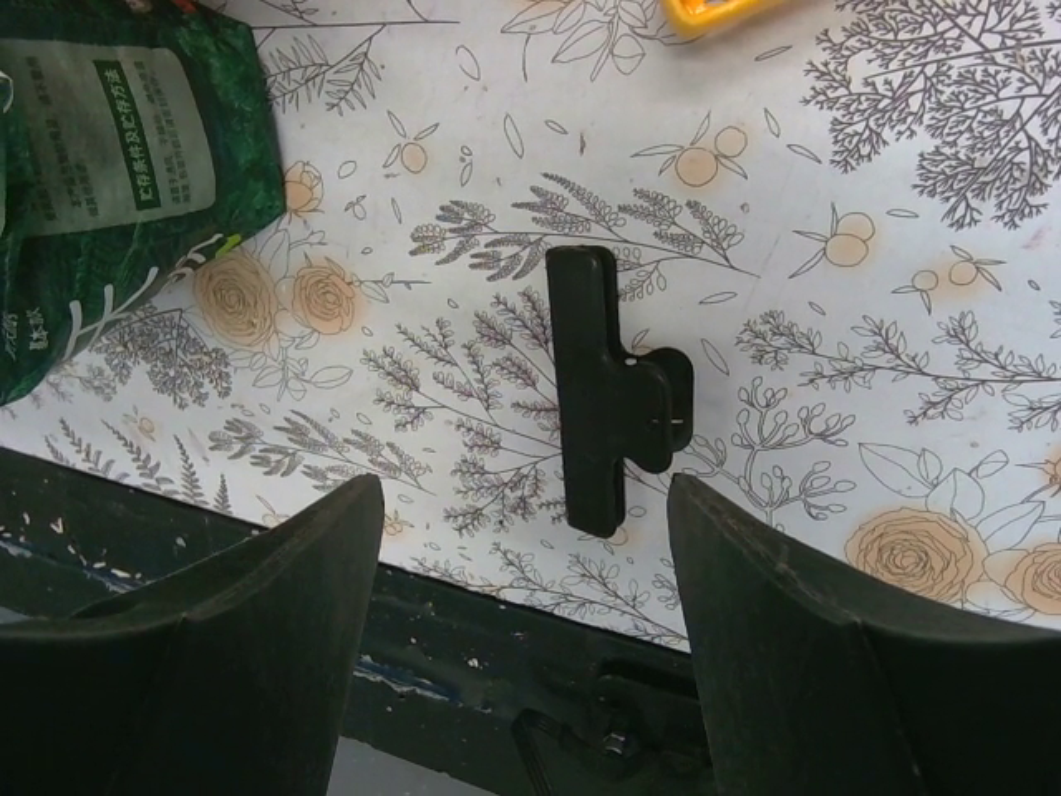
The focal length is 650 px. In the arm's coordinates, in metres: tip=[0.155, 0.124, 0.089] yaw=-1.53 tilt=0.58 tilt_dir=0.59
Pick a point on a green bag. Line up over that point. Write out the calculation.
Green bag: at (141, 153)
Going straight down, the gripper lands at: (596, 389)
Offset right in the image ≈ -0.124 m
Offset up in the image ≈ 0.071 m
Image right, in the arm's axes = (cos(yaw), sin(yaw)) = (cos(-1.53), sin(-1.53)) = (0.041, -0.999)
Image up, in the arm's axes = (-sin(yaw), cos(yaw)) = (0.999, 0.041)
Move = offset right × image right + offset up × image up = -0.124 × (0.041, -0.999) + 0.071 × (0.999, 0.041) = (0.066, 0.127) m
Target = tip + move = (0.155, 0.124) + (0.066, 0.127) = (0.221, 0.251) m
Distance to move = √(0.066² + 0.127²) = 0.143 m
Lined up to begin with (within 0.02 m)? 0.143 ≥ 0.02, so no
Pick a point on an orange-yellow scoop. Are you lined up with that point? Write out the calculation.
Orange-yellow scoop: at (687, 24)
Going straight down, the gripper lands at: (596, 389)
Offset right in the image ≈ 0.022 m
Offset up in the image ≈ 0.098 m
Image right, in the arm's axes = (cos(yaw), sin(yaw)) = (cos(-1.53), sin(-1.53)) = (0.041, -0.999)
Image up, in the arm's axes = (-sin(yaw), cos(yaw)) = (0.999, 0.041)
Move = offset right × image right + offset up × image up = 0.022 × (0.041, -0.999) + 0.098 × (0.999, 0.041) = (0.099, -0.018) m
Target = tip + move = (0.155, 0.124) + (0.099, -0.018) = (0.254, 0.106) m
Distance to move = √(0.099² + (-0.018)²) = 0.101 m
Lined up (within 0.02 m)? 0.101 ≥ 0.02, so no
